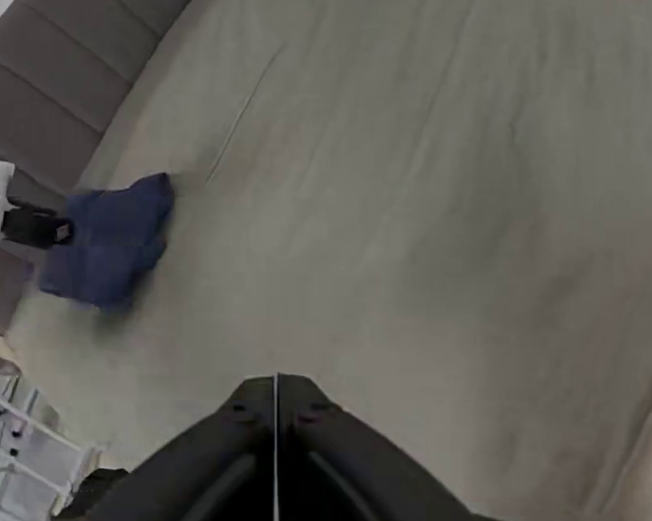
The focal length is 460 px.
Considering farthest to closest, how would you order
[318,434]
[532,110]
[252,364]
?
[252,364] → [532,110] → [318,434]

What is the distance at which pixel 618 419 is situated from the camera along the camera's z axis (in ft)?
0.639

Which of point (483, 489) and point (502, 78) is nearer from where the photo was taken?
point (483, 489)

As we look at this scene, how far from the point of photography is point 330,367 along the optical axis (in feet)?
1.033

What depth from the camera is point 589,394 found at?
210mm

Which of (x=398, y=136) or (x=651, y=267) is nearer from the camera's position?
(x=651, y=267)

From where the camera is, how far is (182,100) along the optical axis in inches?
27.29

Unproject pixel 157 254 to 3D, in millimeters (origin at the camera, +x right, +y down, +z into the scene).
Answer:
(-198, -4, 514)

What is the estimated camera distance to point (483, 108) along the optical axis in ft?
1.061

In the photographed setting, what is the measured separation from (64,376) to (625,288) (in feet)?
2.042

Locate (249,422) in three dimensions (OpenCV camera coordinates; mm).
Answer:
(-15, 34, 90)

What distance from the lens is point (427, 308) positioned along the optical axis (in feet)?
0.951

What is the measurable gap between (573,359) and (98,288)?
0.497 m

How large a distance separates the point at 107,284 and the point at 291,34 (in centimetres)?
40.6

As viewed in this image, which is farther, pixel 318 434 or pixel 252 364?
pixel 252 364

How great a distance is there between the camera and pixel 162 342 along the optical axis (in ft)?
1.445

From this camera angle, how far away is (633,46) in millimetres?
257

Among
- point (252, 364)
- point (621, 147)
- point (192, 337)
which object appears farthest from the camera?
point (192, 337)

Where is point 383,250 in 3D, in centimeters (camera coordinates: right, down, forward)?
(4.2, -0.7, 32.9)

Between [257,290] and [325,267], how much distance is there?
0.235 ft

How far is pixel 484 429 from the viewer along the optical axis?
9.30 inches

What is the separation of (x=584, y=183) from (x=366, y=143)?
0.624 ft

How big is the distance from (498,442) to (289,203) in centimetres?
27.2
